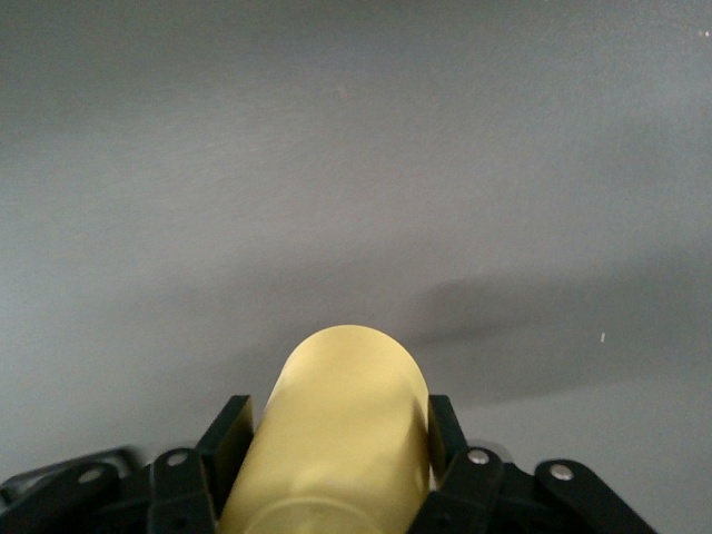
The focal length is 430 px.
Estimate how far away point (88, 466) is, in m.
0.107
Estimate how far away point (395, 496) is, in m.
0.106
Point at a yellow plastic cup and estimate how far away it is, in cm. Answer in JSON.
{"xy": [337, 464], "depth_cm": 10.5}
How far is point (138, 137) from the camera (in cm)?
25.7
